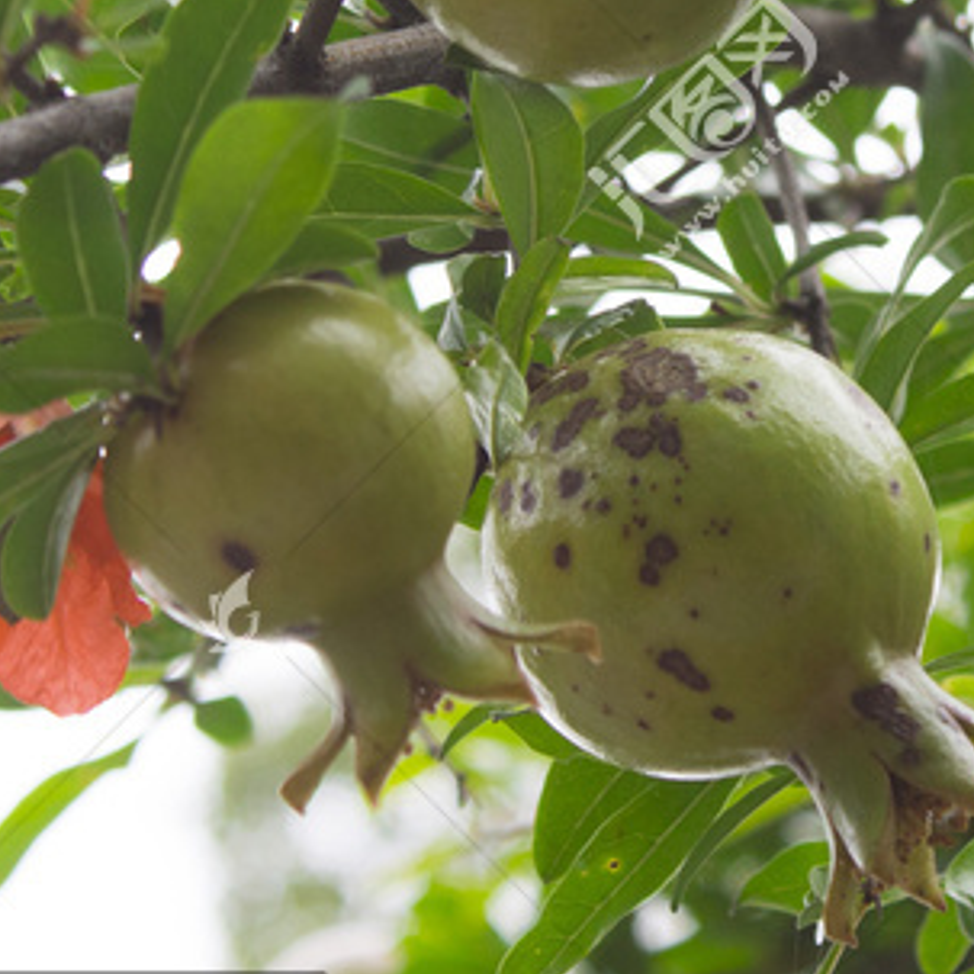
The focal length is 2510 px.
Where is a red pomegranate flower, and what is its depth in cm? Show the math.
Pixel: (62, 634)
Edges: (11, 416), (53, 712)
Size in the image = √((53 − 11)² + (712 − 416)²) = 299 px
Physical size ≈ 4.0 cm
Depth = focal length × physical size ÷ size in the image = 2510 × 4.0 ÷ 299 = 33.6 cm
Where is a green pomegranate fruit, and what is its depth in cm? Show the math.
Pixel: (750, 596)
Edges: (570, 371), (937, 904)
Size in the image = √((937 − 570)² + (904 − 371)²) = 647 px
Physical size ≈ 8.0 cm
Depth = focal length × physical size ÷ size in the image = 2510 × 8.0 ÷ 647 = 31.0 cm
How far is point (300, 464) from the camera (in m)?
0.288
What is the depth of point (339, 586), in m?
0.294
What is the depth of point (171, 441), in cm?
29.4
